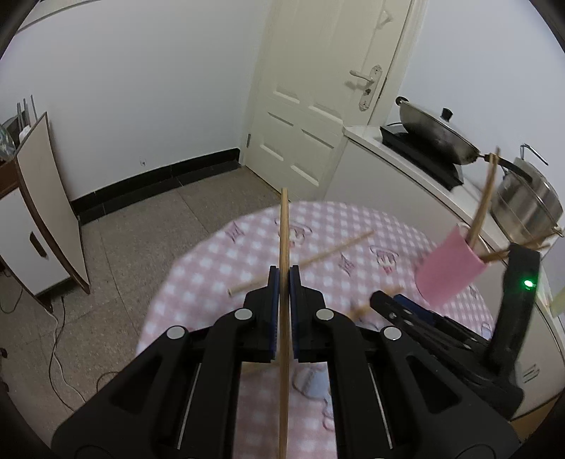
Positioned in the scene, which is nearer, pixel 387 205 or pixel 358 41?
pixel 387 205

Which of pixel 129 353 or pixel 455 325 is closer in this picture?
pixel 455 325

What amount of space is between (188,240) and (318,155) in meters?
0.875

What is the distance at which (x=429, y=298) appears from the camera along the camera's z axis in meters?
0.258

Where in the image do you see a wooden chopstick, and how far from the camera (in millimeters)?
(284, 226), 146 millimeters

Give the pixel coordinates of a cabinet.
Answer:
[39, 212]

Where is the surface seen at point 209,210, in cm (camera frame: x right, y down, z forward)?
(-45.5, -4.5, 127.7)

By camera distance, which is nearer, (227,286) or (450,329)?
(450,329)

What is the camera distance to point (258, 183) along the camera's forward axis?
1.612 meters

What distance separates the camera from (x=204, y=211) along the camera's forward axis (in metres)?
1.255

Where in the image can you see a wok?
[434,138]

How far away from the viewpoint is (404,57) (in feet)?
2.182

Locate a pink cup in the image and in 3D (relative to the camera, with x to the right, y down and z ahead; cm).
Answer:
(450, 268), at (22.4, 6.9, 22.5)

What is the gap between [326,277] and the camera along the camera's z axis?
0.260 meters

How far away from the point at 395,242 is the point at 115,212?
1.424 metres

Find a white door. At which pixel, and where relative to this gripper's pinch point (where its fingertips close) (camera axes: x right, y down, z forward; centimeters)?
[311, 106], offset (15.5, -67.5, 100.8)

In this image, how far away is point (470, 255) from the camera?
197 millimetres

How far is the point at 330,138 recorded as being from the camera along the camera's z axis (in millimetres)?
1141

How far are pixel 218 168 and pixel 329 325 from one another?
1.702 m

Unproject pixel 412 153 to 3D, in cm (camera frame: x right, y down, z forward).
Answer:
(33.8, -16.9, 48.9)

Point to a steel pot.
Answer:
(526, 201)

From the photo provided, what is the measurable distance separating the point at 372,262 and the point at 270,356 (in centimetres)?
26.8

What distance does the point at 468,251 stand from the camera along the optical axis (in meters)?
0.200
